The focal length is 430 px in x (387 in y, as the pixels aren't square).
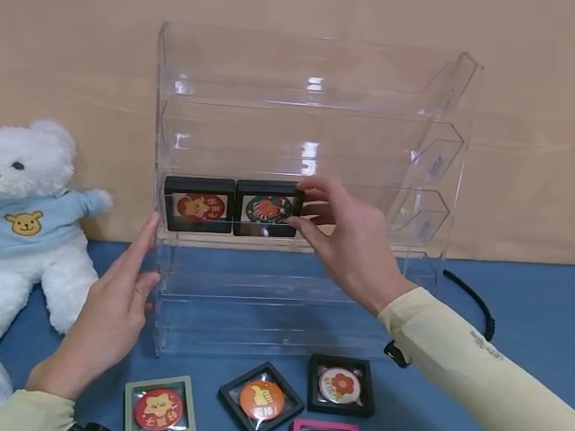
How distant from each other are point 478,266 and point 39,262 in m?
0.651

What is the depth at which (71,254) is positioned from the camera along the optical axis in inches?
20.60

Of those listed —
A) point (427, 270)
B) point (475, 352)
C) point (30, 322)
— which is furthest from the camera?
point (427, 270)

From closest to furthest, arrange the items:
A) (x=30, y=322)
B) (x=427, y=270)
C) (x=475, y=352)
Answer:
(x=475, y=352)
(x=30, y=322)
(x=427, y=270)

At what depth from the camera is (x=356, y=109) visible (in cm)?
52.1

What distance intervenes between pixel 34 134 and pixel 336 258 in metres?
0.386

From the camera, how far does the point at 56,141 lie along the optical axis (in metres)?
0.512

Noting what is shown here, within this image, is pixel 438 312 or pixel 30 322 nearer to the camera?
pixel 438 312

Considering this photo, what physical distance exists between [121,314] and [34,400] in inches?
3.86

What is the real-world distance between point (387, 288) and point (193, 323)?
0.264 m

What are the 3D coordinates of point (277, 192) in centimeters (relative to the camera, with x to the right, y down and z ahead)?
(-1.1, -2.6, 44.8)

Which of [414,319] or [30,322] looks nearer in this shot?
[414,319]

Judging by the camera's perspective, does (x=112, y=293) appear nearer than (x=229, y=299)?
Yes

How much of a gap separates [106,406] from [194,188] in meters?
0.272

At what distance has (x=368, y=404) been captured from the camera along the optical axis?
1.568 ft

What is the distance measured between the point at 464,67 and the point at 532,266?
0.441 meters

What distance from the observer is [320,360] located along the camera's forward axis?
0.508 m

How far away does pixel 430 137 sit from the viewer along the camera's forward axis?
1.750 ft

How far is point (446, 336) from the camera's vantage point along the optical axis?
0.359m

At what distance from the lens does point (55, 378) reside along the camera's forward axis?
0.331 meters

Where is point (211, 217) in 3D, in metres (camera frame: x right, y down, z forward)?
(-0.083, 0.002, 0.469)

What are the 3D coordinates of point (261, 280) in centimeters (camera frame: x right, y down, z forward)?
(-3.7, 10.1, 59.6)

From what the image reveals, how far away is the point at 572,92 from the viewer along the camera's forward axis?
0.502 meters
